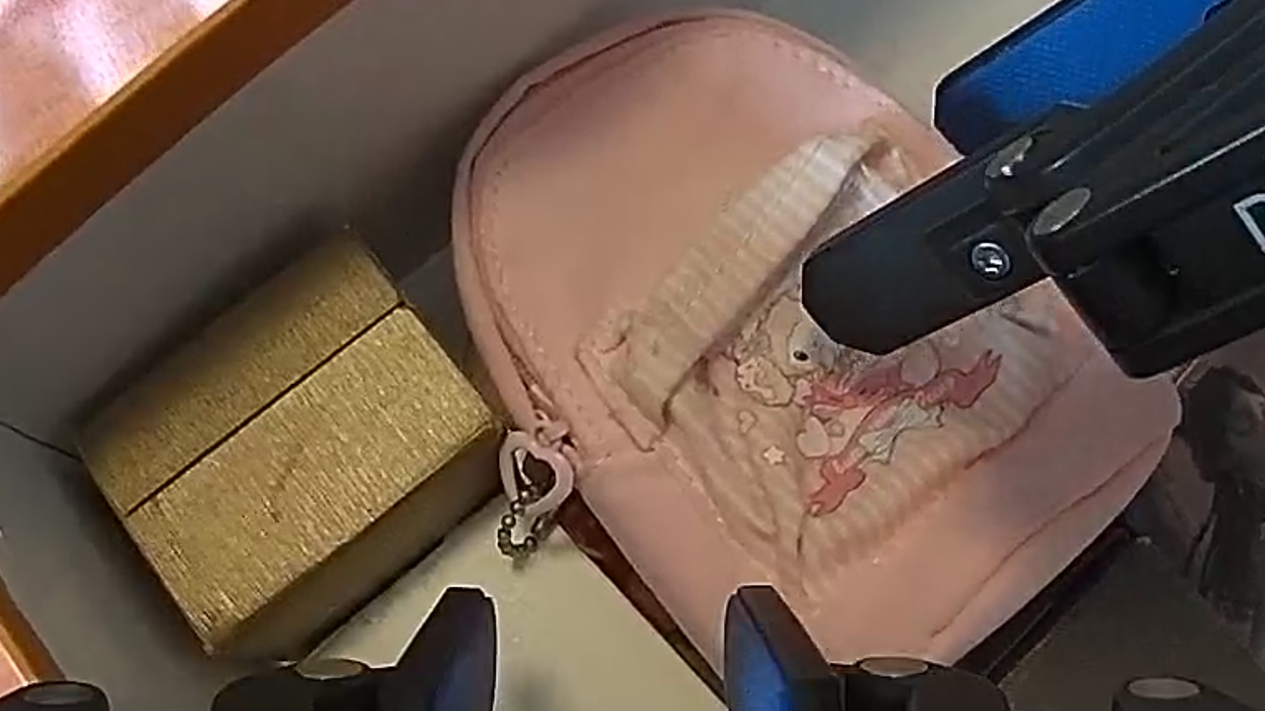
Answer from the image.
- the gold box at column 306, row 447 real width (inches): 2.2
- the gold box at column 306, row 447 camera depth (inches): 7.2
